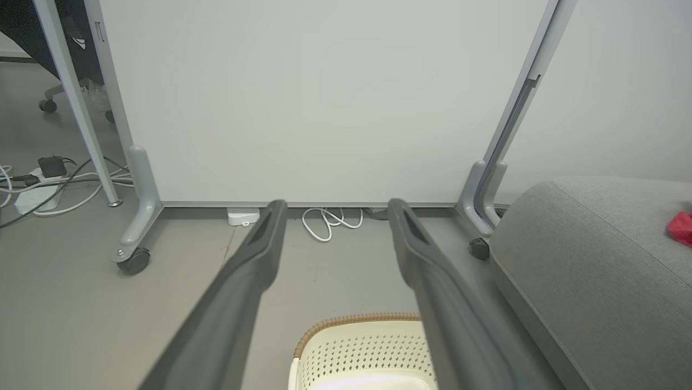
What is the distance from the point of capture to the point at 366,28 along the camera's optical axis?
577mm

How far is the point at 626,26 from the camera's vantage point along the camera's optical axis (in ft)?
2.092

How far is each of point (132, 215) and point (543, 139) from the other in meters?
1.287

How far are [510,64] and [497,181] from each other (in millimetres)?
369

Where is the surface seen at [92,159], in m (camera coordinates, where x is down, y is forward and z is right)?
(-0.103, 0.750, -0.740)

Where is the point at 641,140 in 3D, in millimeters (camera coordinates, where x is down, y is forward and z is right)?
(-187, 858, 1012)

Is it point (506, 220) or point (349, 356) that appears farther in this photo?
point (506, 220)

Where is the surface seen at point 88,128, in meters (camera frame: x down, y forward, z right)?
(-0.185, 0.715, -0.721)

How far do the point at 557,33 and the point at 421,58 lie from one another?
35.8cm

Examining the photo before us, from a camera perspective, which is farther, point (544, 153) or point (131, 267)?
point (544, 153)

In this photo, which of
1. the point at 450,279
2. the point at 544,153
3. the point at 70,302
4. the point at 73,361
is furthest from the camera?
the point at 544,153

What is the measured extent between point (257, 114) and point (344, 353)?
550 mm

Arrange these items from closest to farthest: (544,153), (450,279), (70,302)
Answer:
(450,279)
(70,302)
(544,153)

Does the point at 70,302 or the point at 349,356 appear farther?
the point at 70,302

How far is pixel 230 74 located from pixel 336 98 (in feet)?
0.818

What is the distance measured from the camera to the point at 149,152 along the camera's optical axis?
664 mm

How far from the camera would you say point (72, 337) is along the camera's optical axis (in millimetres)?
499

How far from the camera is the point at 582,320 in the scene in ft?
1.421

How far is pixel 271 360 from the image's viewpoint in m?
0.519

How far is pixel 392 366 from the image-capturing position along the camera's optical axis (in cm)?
50.4

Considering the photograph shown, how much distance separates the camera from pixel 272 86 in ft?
2.026

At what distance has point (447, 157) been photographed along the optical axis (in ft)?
2.647

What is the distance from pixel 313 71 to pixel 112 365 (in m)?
0.711
